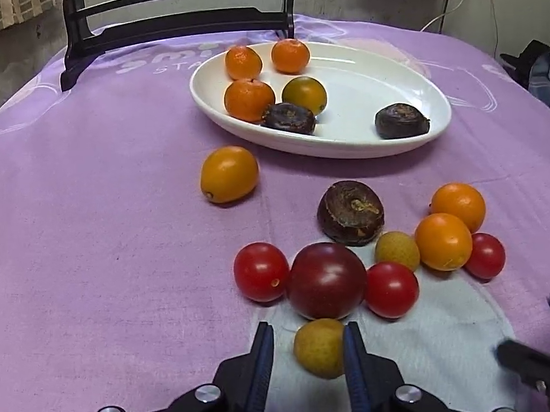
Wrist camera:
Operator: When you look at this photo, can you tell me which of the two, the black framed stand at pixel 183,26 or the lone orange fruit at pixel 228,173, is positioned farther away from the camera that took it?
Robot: The black framed stand is the more distant one.
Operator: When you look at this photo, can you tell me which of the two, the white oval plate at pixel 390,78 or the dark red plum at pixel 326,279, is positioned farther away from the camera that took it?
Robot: The white oval plate is the more distant one.
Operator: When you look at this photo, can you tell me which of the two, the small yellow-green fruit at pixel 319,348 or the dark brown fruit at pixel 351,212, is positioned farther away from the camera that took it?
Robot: The dark brown fruit is the more distant one.
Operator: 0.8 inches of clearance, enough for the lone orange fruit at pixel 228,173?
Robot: no
